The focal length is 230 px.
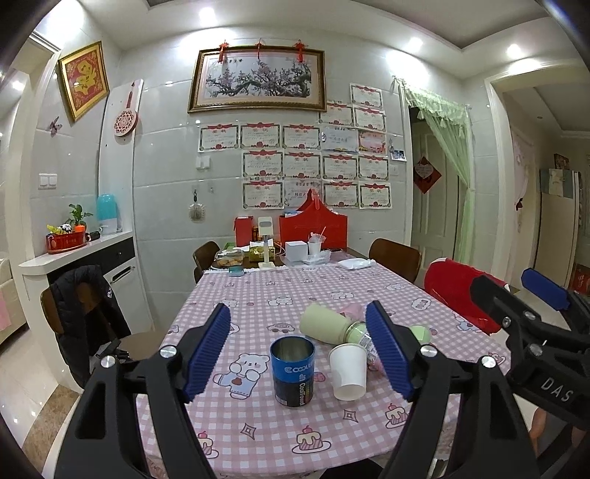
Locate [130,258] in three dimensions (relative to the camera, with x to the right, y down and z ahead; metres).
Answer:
(-1.167, 0.090, 1.292)

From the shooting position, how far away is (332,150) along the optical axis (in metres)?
1.496

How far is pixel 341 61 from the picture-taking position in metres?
1.343

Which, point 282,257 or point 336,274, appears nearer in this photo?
point 336,274

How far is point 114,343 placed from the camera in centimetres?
60.1

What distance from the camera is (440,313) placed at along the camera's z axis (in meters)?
0.569

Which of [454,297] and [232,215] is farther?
[232,215]

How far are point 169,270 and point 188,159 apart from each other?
2.621 ft

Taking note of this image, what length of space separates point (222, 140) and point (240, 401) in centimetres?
148.1

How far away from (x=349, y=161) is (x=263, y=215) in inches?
28.48

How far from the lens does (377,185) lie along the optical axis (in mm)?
1606

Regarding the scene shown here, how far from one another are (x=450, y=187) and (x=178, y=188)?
8.365 ft

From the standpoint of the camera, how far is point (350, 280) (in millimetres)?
886

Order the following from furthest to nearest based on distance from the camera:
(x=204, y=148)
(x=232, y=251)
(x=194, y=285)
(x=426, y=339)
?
(x=194, y=285) → (x=204, y=148) → (x=232, y=251) → (x=426, y=339)

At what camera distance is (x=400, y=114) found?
4.963 ft

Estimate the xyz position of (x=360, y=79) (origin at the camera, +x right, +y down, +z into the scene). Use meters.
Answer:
(0.508, -1.328, 1.400)

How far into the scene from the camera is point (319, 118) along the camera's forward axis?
1430 mm

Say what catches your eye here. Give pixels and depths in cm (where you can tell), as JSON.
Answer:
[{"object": "black jacket", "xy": [86, 316]}, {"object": "counter", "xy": [74, 254]}, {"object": "white paper cup", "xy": [349, 371], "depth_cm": 32.6}, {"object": "pink checked table", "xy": [257, 423], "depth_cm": 27.1}, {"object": "blue metal cup", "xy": [292, 371], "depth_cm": 28.5}, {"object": "red bag", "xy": [313, 230]}]
